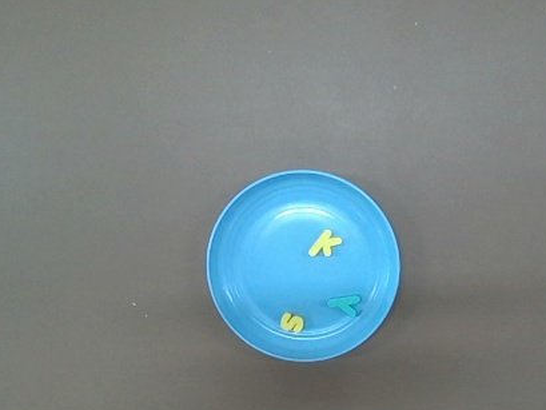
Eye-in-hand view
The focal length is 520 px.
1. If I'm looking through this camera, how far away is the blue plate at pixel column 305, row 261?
approximately 54.5 centimetres
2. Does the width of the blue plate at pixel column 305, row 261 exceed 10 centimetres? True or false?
true
